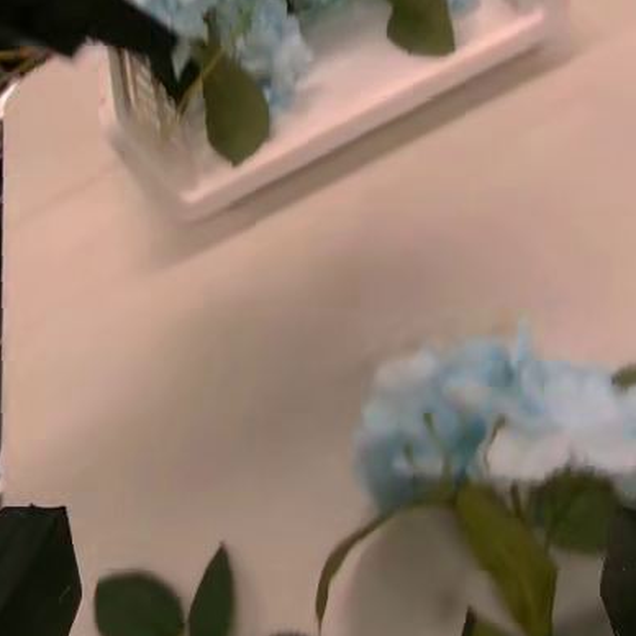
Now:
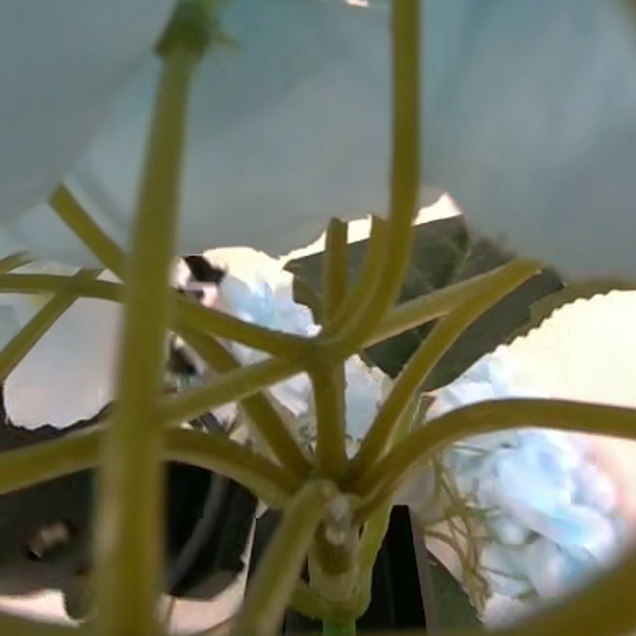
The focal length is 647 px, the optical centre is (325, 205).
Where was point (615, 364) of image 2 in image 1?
out of view
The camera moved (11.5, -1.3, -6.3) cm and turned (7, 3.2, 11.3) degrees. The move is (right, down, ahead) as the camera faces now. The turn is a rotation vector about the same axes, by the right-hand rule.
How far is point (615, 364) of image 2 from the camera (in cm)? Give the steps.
Match in image 1: out of view, so can't triangulate
Depth by eye ≈ 37.2 cm
